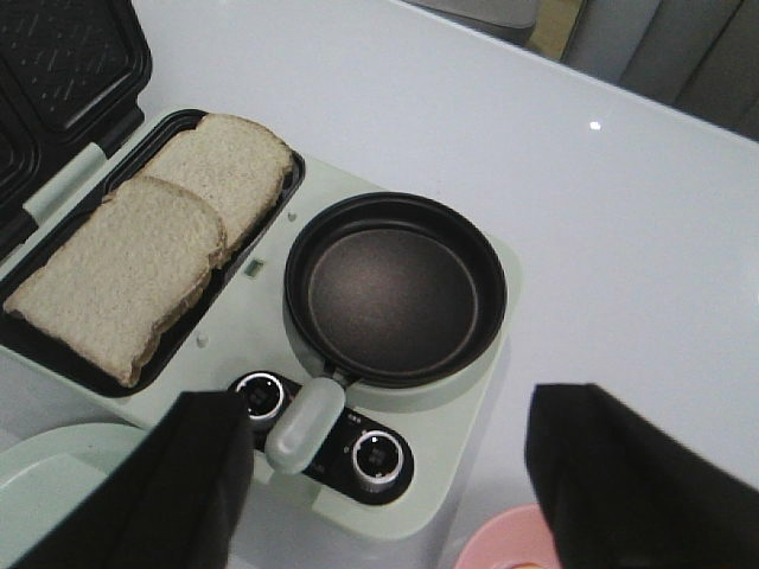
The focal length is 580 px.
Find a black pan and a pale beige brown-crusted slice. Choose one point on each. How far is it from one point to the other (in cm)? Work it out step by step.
Black pan: at (396, 283), depth ≈ 44.6 cm
Pale beige brown-crusted slice: at (135, 266), depth ≈ 39.7 cm
Gap across the image ≈ 17.9 cm
Depth gap = 44.6 - 39.7 = 4.9 cm
Distance = √(gap across the image² + depth gap²) = √(17.9² + 4.9²) = 18.6 cm
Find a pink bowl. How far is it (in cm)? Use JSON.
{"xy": [515, 538], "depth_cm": 37.5}
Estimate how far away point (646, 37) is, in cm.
103.5
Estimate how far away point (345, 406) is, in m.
0.39
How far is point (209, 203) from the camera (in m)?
0.45
